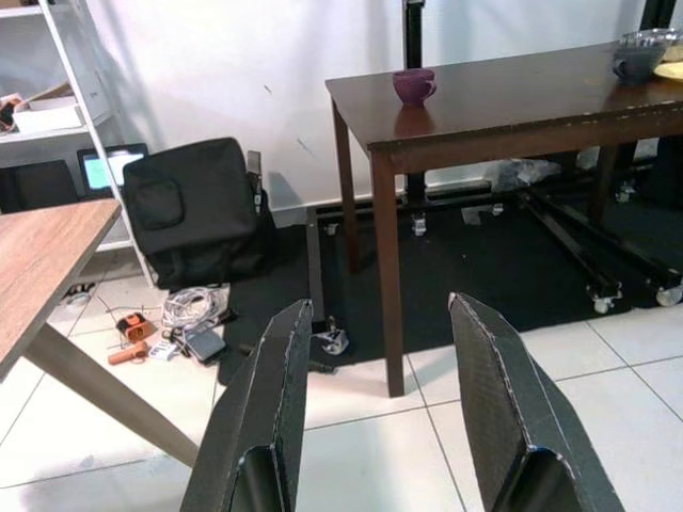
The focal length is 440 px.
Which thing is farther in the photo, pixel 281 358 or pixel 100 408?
pixel 100 408

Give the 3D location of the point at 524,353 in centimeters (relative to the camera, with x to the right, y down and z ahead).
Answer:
(3.4, 1.9, 8.2)

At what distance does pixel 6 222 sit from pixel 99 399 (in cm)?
26.5

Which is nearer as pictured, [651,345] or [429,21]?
[651,345]

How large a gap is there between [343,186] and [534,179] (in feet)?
2.569

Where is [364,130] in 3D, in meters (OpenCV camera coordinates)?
(0.032, -0.218, 0.760)

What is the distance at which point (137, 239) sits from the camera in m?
1.395

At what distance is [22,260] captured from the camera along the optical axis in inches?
18.73

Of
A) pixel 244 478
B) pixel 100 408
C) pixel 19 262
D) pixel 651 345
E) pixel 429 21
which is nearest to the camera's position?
pixel 244 478

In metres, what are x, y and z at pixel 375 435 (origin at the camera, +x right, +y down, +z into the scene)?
(0.064, 0.396, 0.953)

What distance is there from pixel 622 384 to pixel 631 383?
0.80 inches

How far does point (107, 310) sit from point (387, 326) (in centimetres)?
101.7

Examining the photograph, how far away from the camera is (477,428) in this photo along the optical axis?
8.9cm

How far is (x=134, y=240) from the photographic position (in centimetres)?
139.7

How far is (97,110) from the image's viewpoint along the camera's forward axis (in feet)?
4.426

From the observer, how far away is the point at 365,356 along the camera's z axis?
1.150 m

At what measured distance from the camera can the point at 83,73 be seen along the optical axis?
1.327 metres

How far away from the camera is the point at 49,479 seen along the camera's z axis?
94.1 centimetres

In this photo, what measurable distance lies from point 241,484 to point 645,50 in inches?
41.97

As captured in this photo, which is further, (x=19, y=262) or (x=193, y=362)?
(x=193, y=362)

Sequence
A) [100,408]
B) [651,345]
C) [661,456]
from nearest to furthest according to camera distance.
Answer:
[100,408] → [661,456] → [651,345]

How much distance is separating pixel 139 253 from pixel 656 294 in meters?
1.575

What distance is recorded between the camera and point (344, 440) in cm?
95.3
